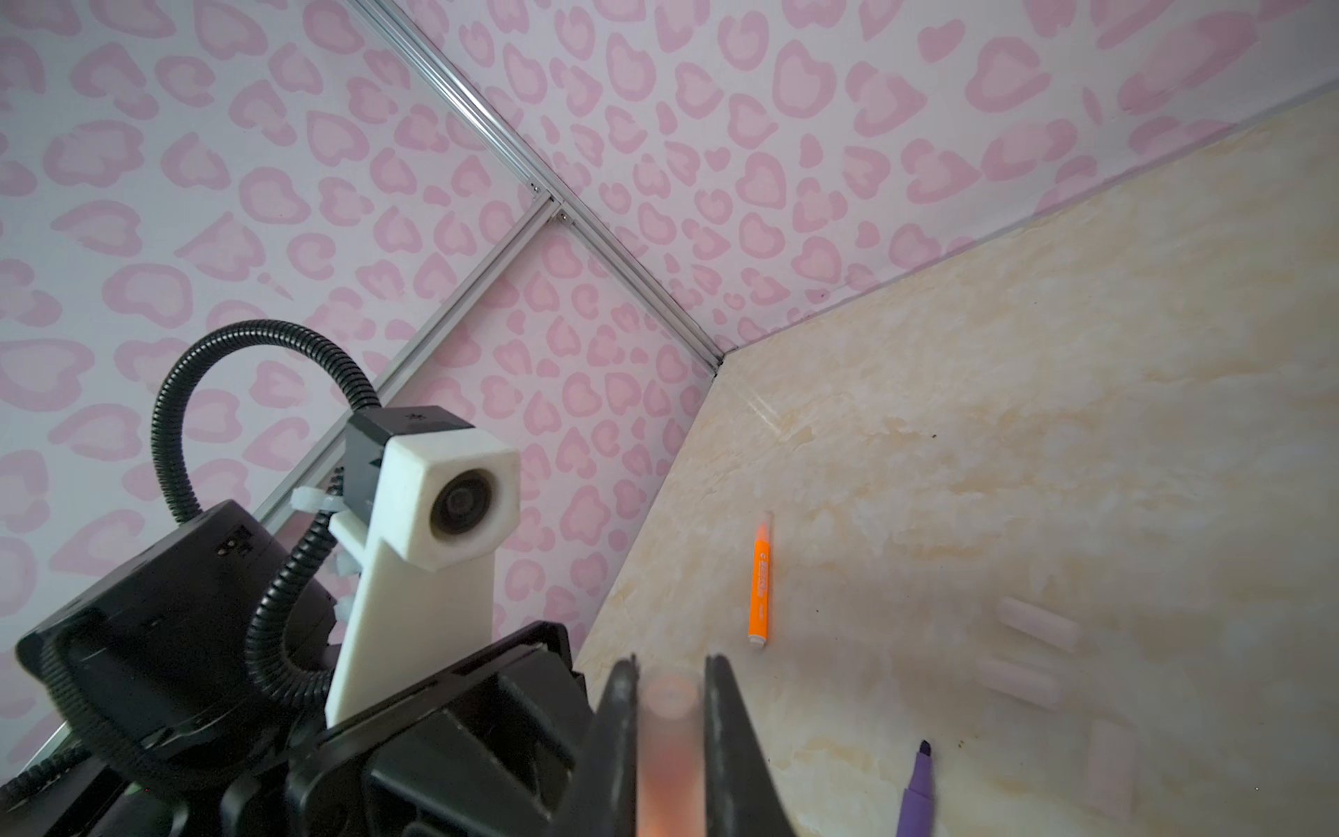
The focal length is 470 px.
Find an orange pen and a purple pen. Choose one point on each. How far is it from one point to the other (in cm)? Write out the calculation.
Orange pen: at (760, 594), depth ~ 43.2 cm
Purple pen: at (918, 797), depth ~ 25.9 cm
Offset in the image plane ~ 6.9 cm
Depth offset = 43.2 - 25.9 = 17.3 cm
Straight-line distance = sqrt(offset in the image plane**2 + depth offset**2) = sqrt(6.9**2 + 17.3**2) = 18.6 cm
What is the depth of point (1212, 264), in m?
0.318
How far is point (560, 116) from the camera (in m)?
0.692
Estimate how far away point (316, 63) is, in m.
0.635
